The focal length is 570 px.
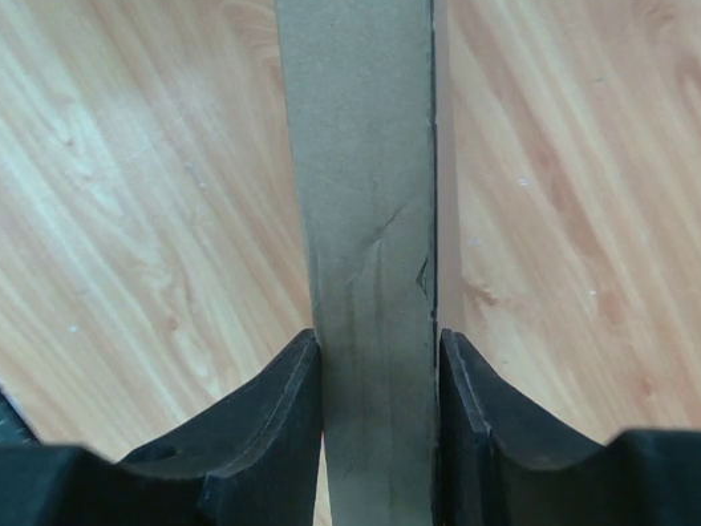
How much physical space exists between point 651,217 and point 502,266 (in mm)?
87

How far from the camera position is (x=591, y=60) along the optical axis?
0.28 meters

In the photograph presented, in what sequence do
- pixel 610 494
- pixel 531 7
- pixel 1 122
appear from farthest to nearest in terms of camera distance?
1. pixel 531 7
2. pixel 1 122
3. pixel 610 494

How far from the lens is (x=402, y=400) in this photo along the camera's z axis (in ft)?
0.40

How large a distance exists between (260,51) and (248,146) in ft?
0.14

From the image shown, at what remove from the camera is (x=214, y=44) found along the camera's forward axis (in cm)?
25.1

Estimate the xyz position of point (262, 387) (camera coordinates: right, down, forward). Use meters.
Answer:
(-0.016, 0.022, 0.103)

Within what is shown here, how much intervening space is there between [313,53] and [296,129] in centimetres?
1.5

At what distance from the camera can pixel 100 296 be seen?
0.25m

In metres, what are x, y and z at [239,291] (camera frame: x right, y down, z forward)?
(-0.050, 0.013, 0.261)

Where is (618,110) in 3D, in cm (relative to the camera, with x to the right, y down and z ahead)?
(13.6, -7.7, 28.3)

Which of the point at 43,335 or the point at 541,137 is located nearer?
the point at 43,335

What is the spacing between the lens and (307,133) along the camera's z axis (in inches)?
4.54

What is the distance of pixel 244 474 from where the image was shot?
6.9 cm

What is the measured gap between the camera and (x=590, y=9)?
10.88 inches

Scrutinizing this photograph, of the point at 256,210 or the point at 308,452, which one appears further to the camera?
the point at 256,210

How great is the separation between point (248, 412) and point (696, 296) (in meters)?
0.29

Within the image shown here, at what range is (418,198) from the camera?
0.369 feet

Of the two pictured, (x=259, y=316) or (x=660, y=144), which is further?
(x=660, y=144)

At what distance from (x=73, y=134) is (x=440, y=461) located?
206 mm

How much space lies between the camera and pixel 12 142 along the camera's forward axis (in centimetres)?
24.2

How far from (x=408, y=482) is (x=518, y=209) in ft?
0.61

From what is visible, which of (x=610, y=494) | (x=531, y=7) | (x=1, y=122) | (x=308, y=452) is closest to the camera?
(x=610, y=494)
